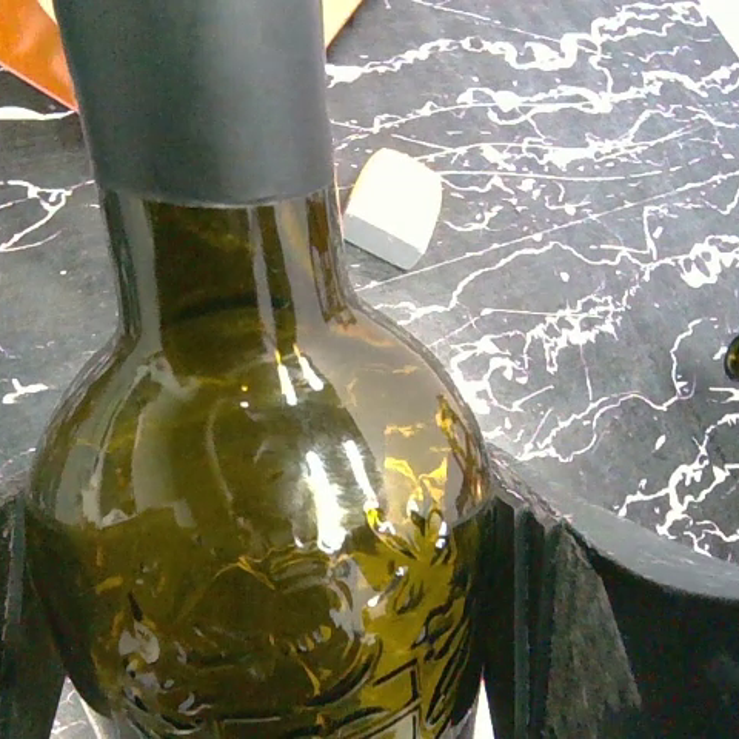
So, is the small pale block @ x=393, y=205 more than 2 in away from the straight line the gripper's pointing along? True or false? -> true
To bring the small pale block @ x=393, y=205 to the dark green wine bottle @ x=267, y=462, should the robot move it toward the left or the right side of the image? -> left
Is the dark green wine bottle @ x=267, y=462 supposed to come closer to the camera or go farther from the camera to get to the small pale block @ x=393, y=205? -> farther
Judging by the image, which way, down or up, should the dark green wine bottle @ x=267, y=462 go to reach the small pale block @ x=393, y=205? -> up
